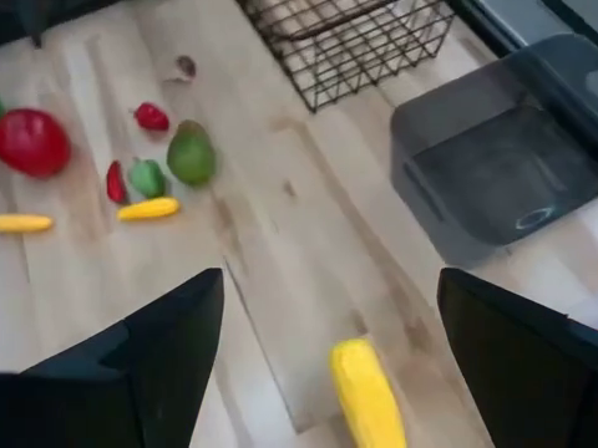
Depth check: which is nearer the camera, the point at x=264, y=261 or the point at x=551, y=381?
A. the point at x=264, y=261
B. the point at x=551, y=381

B

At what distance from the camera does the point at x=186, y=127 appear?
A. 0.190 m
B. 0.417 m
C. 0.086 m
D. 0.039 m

B

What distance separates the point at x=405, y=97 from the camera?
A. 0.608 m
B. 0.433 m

B

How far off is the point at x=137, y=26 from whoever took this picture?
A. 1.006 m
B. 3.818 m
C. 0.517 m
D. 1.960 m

C

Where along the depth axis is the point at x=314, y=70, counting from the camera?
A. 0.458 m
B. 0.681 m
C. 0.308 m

A

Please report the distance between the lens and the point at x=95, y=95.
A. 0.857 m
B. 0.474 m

B

